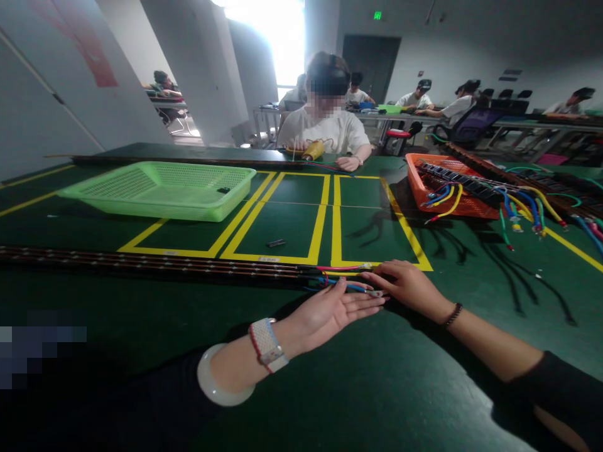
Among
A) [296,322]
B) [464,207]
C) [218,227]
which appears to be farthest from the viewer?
[464,207]

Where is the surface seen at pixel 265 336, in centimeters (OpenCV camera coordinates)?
(-4.0, 16.7, 22.9)

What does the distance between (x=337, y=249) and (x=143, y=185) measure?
62.1 centimetres

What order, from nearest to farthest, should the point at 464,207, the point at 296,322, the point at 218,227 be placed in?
the point at 296,322 → the point at 218,227 → the point at 464,207

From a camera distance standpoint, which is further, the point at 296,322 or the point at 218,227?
the point at 218,227

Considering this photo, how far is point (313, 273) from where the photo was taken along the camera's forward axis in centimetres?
32.1

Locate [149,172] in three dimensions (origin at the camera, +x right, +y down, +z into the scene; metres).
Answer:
(-0.448, -0.212, 0.640)

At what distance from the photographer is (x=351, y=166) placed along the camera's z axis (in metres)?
0.77

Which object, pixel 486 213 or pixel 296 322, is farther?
pixel 486 213

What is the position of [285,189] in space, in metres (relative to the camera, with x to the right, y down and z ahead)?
(-0.051, -0.159, 0.660)

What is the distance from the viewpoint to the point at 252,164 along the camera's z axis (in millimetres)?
778

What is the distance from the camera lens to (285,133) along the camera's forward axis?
1.05 metres

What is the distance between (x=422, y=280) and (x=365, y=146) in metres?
0.90

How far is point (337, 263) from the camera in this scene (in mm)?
381

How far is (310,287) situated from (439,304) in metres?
0.19

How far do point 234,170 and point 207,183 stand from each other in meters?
0.12

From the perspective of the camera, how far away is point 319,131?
1018mm

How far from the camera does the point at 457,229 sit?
46.6 centimetres

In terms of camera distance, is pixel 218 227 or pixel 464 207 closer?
pixel 218 227

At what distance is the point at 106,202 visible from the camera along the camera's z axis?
0.49 meters

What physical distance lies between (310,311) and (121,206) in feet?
1.70

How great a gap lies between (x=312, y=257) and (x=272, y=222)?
0.17 metres

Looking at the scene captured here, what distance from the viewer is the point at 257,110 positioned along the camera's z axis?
2.46 metres
